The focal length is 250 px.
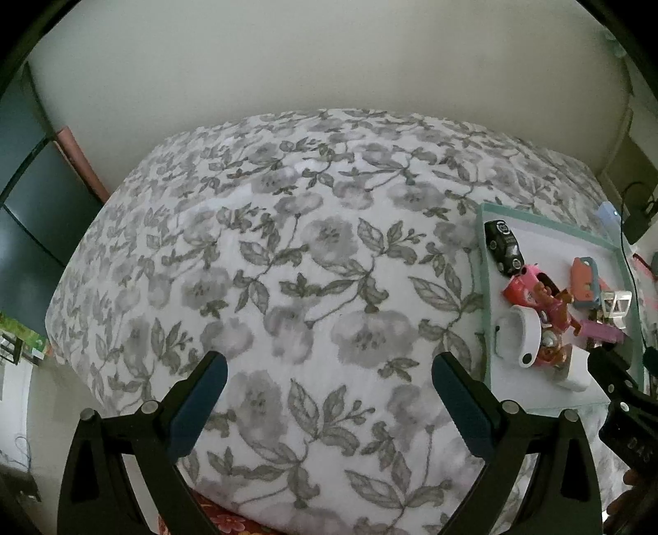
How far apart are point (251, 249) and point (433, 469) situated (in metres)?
0.303

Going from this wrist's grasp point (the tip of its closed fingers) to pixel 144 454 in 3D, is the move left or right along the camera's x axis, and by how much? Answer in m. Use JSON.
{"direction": "left", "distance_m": 0.049}

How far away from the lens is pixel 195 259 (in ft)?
0.995

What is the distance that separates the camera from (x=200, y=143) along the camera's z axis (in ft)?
1.648

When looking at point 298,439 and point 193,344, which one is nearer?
point 298,439

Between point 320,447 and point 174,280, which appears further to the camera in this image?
point 174,280

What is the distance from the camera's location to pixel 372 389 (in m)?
0.202

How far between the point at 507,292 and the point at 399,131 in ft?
1.125

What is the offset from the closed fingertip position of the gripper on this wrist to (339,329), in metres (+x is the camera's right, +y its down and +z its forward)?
(0.011, 0.009, 0.103)

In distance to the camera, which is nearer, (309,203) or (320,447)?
(320,447)

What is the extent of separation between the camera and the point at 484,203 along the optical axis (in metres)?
0.247

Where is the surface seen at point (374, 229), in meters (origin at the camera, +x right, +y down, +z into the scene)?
(0.054, -0.062, 0.284)

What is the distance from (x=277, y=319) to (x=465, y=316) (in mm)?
186

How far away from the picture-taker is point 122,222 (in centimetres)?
40.3

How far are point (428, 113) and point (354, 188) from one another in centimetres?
32.8

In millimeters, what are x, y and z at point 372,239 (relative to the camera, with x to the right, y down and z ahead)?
(50, -49, 278)

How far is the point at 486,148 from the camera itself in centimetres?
34.5

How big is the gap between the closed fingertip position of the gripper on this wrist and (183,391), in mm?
77

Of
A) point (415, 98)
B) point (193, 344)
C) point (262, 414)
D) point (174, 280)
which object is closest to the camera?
point (262, 414)

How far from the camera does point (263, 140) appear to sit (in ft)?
1.435

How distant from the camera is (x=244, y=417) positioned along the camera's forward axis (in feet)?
0.660

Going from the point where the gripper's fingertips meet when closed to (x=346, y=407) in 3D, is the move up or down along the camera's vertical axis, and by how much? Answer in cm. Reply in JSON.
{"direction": "down", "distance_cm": 7.1}

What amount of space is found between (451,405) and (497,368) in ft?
0.496

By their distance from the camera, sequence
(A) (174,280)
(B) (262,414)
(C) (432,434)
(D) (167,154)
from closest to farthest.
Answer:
1. (C) (432,434)
2. (B) (262,414)
3. (A) (174,280)
4. (D) (167,154)

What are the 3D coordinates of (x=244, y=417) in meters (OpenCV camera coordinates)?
(-0.077, 0.125, 0.201)

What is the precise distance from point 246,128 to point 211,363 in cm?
57.5

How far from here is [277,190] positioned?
0.342 meters
